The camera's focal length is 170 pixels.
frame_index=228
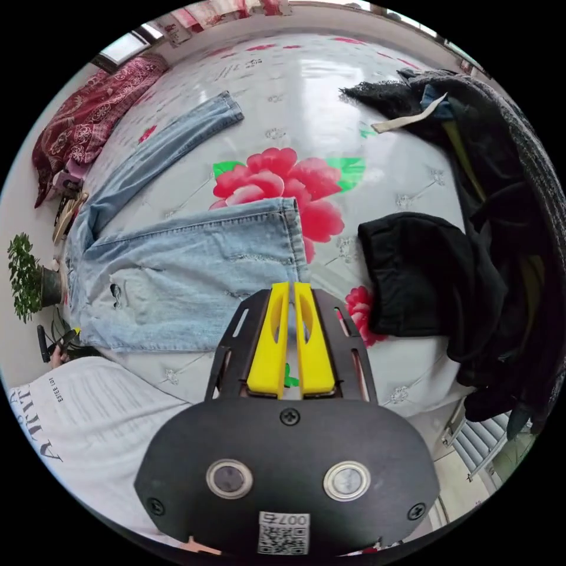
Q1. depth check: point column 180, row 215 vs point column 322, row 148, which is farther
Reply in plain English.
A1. The more distant is point column 180, row 215.

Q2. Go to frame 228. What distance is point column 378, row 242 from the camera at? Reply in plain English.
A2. Maybe 15.9 centimeters.

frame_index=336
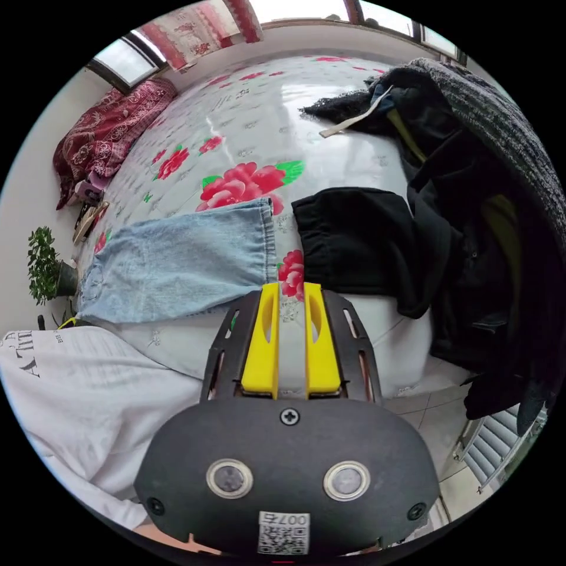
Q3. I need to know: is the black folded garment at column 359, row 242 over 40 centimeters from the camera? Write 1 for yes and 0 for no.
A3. 0

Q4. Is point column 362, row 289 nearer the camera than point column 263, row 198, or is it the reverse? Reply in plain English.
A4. Going with point column 362, row 289.

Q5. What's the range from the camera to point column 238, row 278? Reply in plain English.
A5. Around 24.2 centimeters.

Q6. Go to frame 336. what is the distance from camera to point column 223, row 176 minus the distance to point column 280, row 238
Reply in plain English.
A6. It's 4.5 centimeters farther away.

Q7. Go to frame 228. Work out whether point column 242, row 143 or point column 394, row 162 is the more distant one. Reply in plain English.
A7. Point column 242, row 143 is deeper.

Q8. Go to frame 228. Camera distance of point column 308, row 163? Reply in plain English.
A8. The depth is 19.1 centimeters.

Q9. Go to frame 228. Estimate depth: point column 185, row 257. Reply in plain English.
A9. It's about 20.3 centimeters away.

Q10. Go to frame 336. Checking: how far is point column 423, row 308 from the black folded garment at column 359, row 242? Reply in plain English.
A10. The distance is about 11.7 centimeters.

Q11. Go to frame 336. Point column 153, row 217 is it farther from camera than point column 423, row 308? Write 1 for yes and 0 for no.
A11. 1

